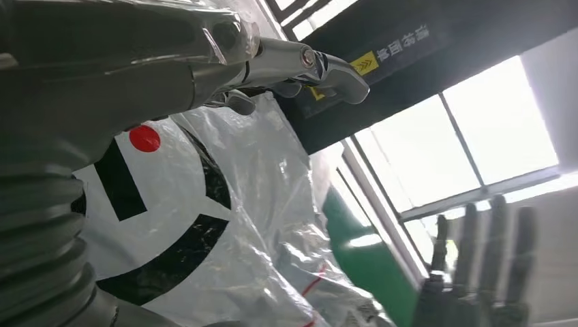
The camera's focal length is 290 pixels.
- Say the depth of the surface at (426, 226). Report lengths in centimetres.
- Close to 126.4 cm.
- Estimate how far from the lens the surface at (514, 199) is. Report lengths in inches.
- 43.5 in.
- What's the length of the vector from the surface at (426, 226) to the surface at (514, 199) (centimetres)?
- Best guess: 33.6 cm.
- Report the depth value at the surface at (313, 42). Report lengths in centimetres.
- I'd say 30.0 cm.
